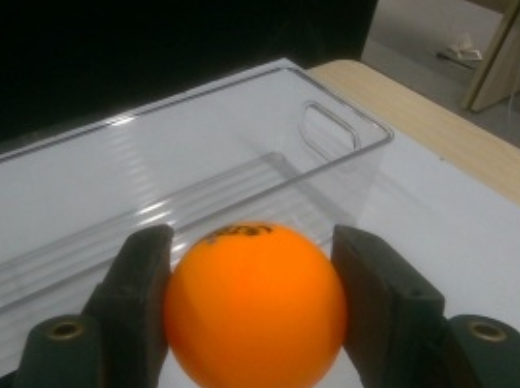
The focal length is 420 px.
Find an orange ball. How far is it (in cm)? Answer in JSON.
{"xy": [256, 298], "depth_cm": 7.4}
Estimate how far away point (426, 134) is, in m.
0.387
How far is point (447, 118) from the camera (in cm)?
40.3
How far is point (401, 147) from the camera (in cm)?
34.1
